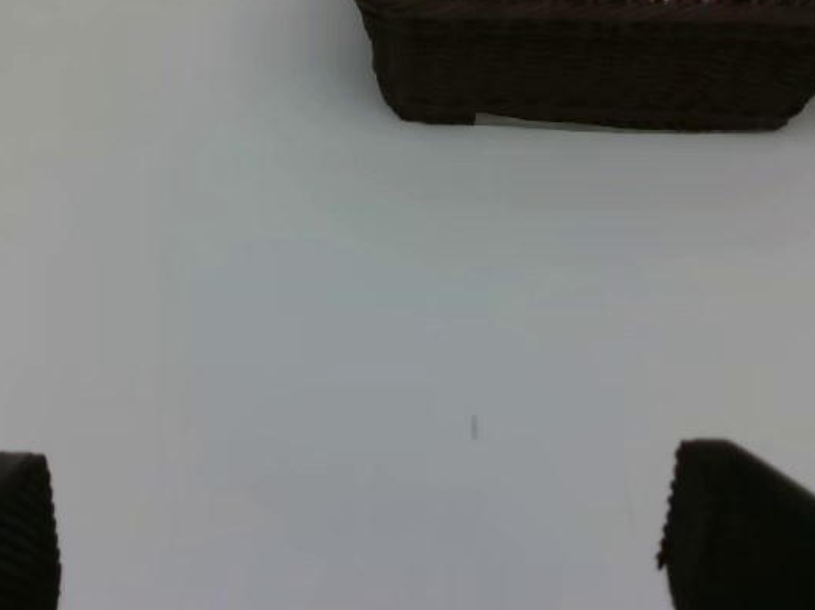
Measured from the fingertips, the dark basket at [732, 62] is 43.3 centimeters away.
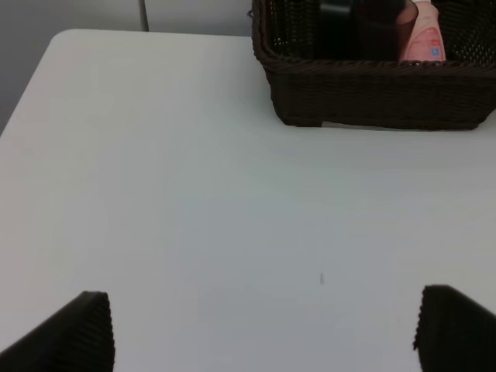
Measured from the fingertips, the deep dark brown basket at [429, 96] is 42.3 centimeters away.
